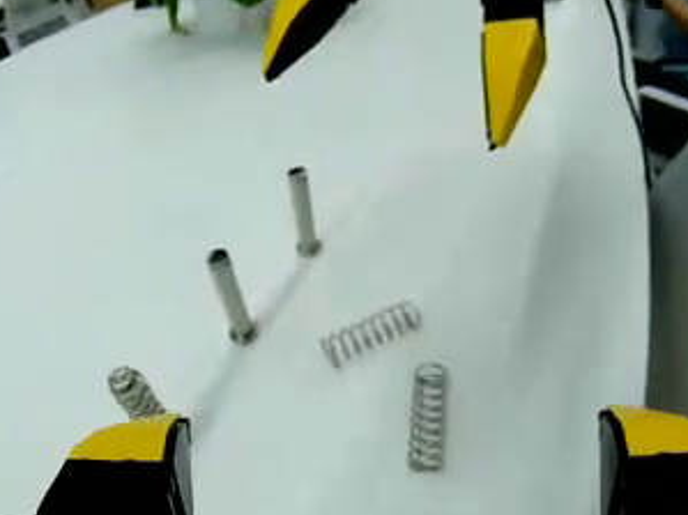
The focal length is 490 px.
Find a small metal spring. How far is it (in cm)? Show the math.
Position in the image: (396, 320)
Edges: (327, 354), (418, 310)
Size in pixels = sqrt((418 - 327)^2 + (354 - 310)^2) = 101 px
Actual size: about 5.4 cm
Depth = focal length * actual size / size in pixels = 490 * 5.4 / 101 = 26.2 cm
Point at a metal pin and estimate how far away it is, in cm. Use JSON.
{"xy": [242, 332], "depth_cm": 24.6}
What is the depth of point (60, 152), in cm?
43.4
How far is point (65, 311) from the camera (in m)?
0.261
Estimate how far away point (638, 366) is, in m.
0.225
